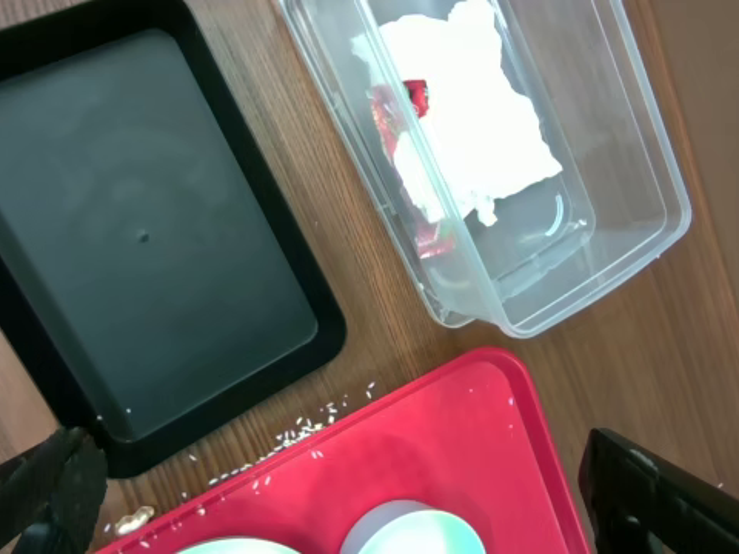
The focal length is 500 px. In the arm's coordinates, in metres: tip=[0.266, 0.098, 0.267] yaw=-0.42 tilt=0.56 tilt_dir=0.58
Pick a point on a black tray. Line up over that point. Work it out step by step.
Black tray: pixel (62, 130)
Where the gripper would land: (215, 325)
Gap right in the image ≈ -0.101 m
Gap up in the image ≈ 0.131 m
Image right, in the arm's axes = (cos(yaw), sin(yaw)) = (cos(-0.42), sin(-0.42)) = (0.913, -0.408)
Image up, in the arm's axes = (-sin(yaw), cos(yaw)) = (0.408, 0.913)
Move = gap right × image right + gap up × image up = -0.101 × (0.913, -0.408) + 0.131 × (0.408, 0.913) = (-0.039, 0.161) m
Target = tip + move = (0.266, 0.098) + (-0.039, 0.161) = (0.227, 0.259) m
Length of the move = √((-0.039)² + 0.161²) = 0.166 m
Lined up already (within 0.02 m)? 0.166 ≥ 0.02, so no
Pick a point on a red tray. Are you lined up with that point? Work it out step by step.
Red tray: pixel (445, 445)
Where the gripper would land: (215, 325)
Gap right in the image ≈ 0.189 m
Gap up in the image ≈ -0.105 m
Image right, in the arm's axes = (cos(yaw), sin(yaw)) = (cos(-0.42), sin(-0.42)) = (0.913, -0.408)
Image up, in the arm's axes = (-sin(yaw), cos(yaw)) = (0.408, 0.913)
Move = gap right × image right + gap up × image up = 0.189 × (0.913, -0.408) + (-0.105) × (0.408, 0.913) = (0.130, -0.173) m
Target = tip + move = (0.266, 0.098) + (0.130, -0.173) = (0.396, -0.075) m
Length of the move = √(0.130² + (-0.173)²) = 0.216 m
Lined up (within 0.02 m)? 0.216 ≥ 0.02, so no
